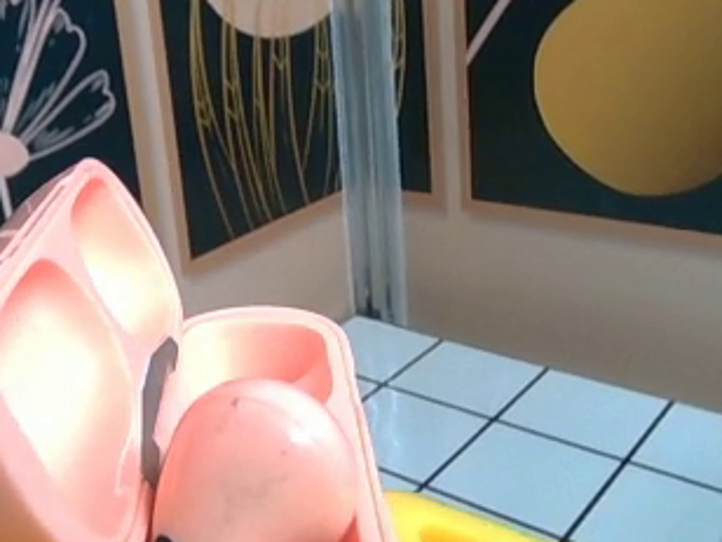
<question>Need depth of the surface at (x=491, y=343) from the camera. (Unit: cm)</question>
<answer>That's 91.9 centimeters.</answer>
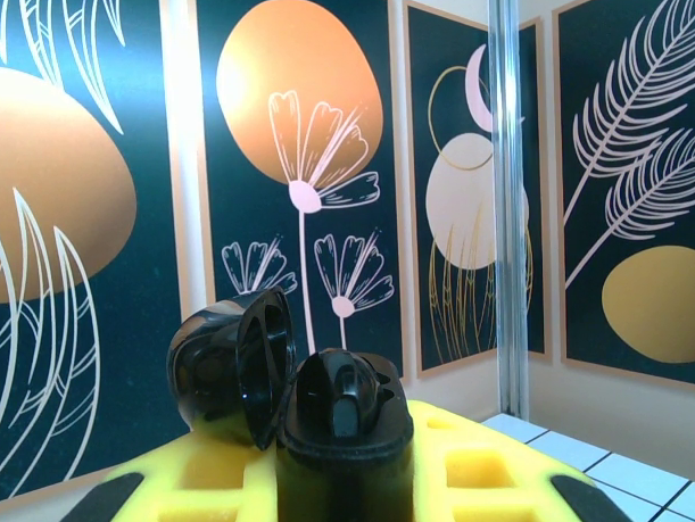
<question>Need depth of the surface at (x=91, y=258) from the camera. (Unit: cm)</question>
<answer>That's 47.6 centimeters.</answer>
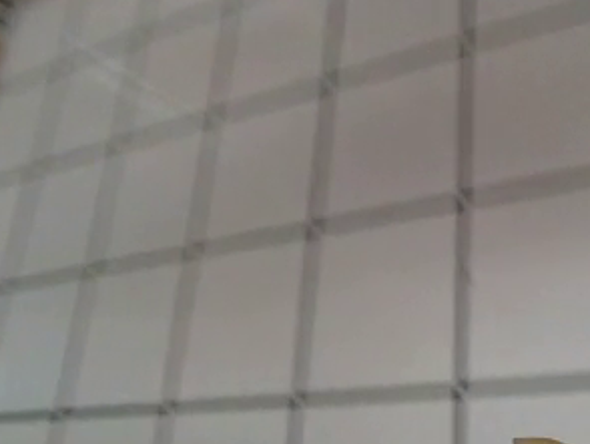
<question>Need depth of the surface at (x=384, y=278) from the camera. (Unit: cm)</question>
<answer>That's 43.2 centimeters.</answer>
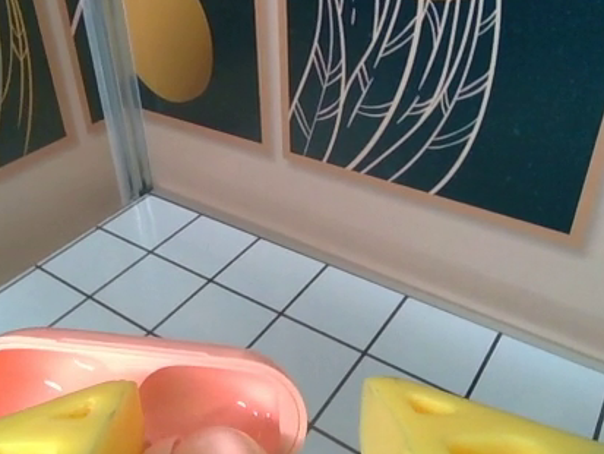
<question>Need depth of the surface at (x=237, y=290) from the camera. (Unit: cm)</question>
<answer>That's 66.2 centimeters.</answer>
